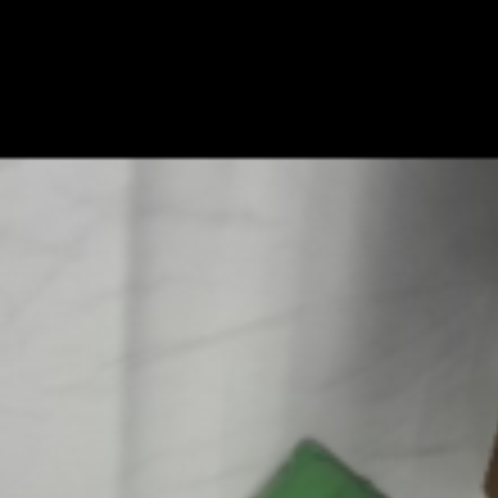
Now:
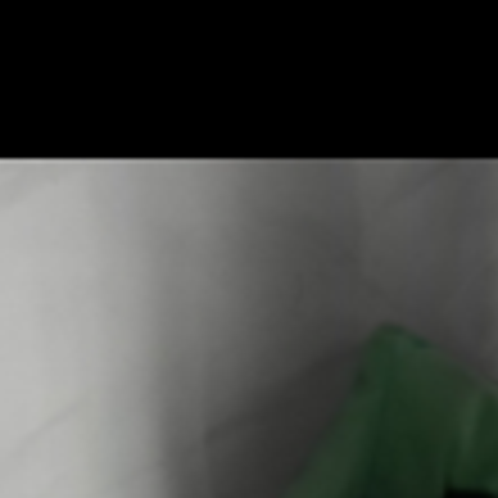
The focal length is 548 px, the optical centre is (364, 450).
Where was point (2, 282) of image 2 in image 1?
[147, 393]
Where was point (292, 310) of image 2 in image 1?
[269, 427]
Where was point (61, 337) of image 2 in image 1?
[167, 419]
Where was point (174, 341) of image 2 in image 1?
[215, 430]
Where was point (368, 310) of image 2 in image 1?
[303, 433]
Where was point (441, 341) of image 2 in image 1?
[334, 453]
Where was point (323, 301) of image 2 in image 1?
[283, 425]
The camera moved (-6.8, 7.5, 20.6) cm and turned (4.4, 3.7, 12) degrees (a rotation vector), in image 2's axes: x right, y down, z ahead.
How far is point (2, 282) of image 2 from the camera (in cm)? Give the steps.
Same point in image 1: (147, 393)
Lens distortion: small
With the camera's turn undone = (147, 393) rotated by (-4.4, -3.7, -12) degrees = (103, 485)
Shift in y = 485 − 282 = 203 px
Pixels from centre = 485 − 450 = 35 px
Depth = (focal length × move down − pixels from centre × move ahead) / shift = (548 × 7.5 − 35 × 20.6) / 203 = (4110 − 721) / 203 = 3389 / 203 = 16.7 cm
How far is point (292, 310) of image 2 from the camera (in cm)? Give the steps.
Same point in image 1: (269, 427)
Lens distortion: small
With the camera's turn undone = (269, 427) rotated by (-4.4, -3.7, -12) degrees = (234, 493)
Shift in y = 493 − 310 = 183 px
Pixels from centre = 493 − 450 = 43 px
Depth = (focal length × move down − pixels from centre × move ahead) / shift = (548 × 7.5 − 43 × 20.6) / 183 = (4110 − 885.8) / 183 = 3224.2 / 183 = 17.6 cm
